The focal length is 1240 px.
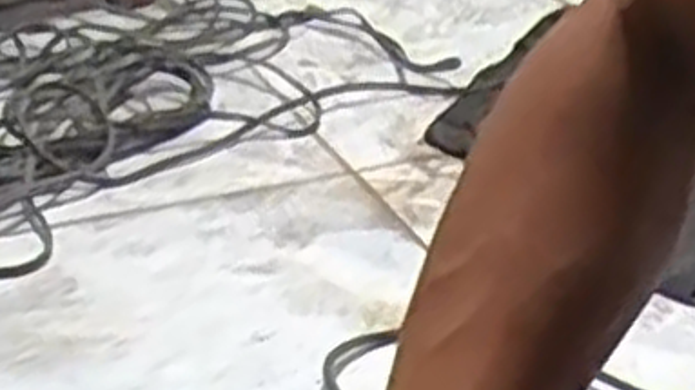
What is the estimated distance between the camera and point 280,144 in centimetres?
108.4

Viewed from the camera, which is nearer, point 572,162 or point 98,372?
point 572,162

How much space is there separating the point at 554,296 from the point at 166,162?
67.5 centimetres

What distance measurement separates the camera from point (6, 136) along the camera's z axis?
102.6 cm

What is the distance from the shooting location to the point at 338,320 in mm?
872

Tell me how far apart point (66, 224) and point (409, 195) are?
0.281 meters

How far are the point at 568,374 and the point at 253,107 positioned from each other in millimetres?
742

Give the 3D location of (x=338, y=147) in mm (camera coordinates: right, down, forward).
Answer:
(-8, -41, 1094)

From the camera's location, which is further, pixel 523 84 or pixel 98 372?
pixel 98 372

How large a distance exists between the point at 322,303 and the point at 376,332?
5.0cm

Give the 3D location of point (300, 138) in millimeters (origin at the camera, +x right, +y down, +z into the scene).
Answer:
(-42, -49, 1093)

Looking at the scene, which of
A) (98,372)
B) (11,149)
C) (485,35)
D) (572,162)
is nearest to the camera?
(572,162)

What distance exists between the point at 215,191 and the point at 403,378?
61.6cm

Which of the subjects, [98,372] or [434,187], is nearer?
[98,372]

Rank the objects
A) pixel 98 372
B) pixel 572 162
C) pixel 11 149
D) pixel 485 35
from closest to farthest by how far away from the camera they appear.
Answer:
1. pixel 572 162
2. pixel 98 372
3. pixel 11 149
4. pixel 485 35

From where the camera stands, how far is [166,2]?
1325mm

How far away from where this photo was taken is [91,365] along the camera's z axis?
0.813 m

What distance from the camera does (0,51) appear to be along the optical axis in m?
1.166

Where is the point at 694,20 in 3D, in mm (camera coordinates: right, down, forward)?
(109, -55, 397)

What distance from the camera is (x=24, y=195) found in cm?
97.3

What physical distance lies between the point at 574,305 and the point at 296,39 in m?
0.887

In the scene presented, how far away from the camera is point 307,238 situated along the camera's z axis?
3.170 feet

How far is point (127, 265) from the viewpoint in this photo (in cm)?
92.1
